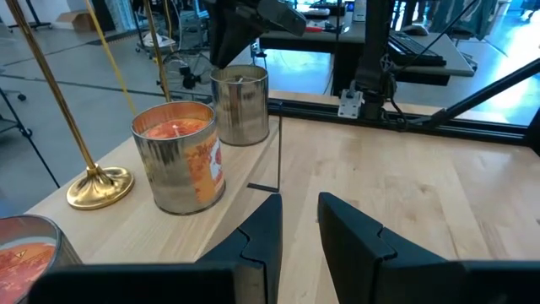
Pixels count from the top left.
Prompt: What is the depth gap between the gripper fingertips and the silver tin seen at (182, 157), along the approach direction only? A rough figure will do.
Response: Roughly 0.12 m.

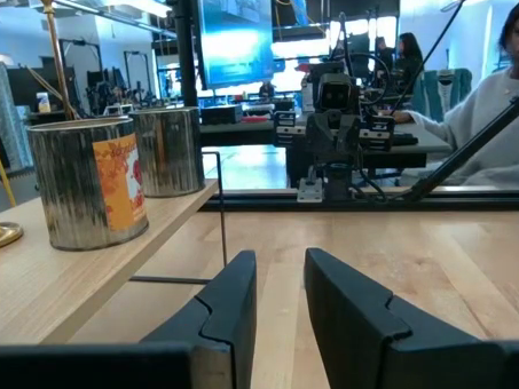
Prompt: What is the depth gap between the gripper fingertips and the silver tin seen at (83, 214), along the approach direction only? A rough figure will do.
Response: Roughly 0.14 m.

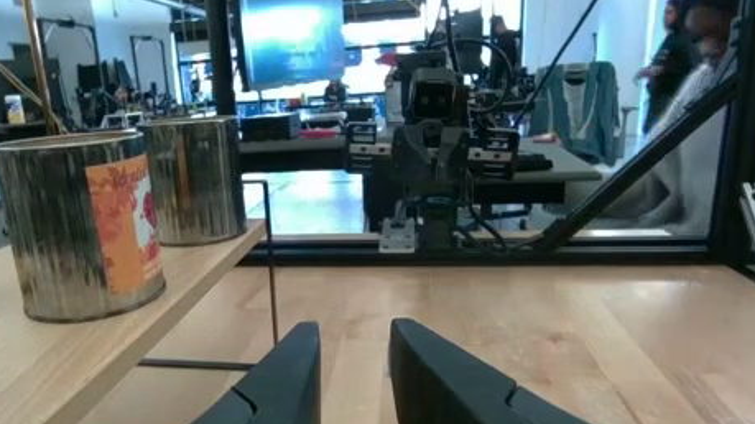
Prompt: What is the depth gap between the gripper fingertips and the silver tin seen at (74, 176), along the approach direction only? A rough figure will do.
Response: Roughly 0.15 m.

